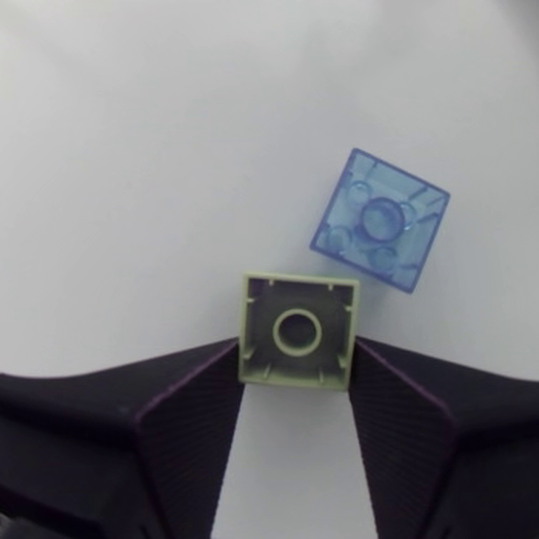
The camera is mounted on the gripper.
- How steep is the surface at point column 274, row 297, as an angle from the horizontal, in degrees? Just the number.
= 5
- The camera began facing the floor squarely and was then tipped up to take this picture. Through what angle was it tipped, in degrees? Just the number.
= 7
